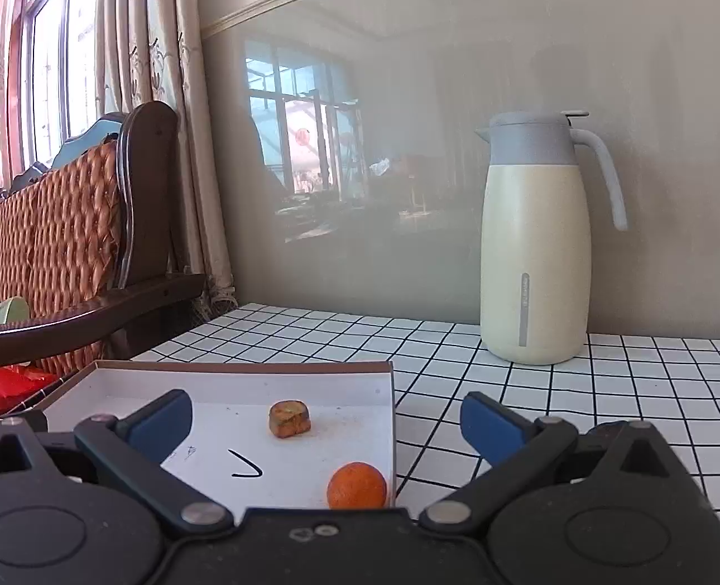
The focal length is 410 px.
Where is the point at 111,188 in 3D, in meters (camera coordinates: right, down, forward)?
(-0.430, -0.183, 0.617)

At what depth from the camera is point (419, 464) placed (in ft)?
0.961

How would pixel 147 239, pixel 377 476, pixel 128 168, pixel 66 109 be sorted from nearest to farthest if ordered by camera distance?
pixel 377 476
pixel 128 168
pixel 147 239
pixel 66 109

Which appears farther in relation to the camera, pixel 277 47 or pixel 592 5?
pixel 277 47

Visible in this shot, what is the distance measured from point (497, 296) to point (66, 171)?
877 mm

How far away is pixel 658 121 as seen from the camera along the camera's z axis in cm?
39.2

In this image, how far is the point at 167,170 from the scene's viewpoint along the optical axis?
674 millimetres

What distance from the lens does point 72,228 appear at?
2.245 feet

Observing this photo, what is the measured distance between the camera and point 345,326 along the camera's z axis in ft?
1.914

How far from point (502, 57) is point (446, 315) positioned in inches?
14.69

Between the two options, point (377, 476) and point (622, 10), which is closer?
point (377, 476)

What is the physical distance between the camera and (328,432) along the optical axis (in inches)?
13.22

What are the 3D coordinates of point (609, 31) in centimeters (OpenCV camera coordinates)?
(32.9, -33.3, 38.5)

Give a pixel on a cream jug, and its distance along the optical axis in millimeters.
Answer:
(535, 247), 390 millimeters

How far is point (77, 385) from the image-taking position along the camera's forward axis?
0.351 metres

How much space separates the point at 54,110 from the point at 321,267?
1589mm

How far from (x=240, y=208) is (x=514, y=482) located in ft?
2.401

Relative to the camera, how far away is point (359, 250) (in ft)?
2.105
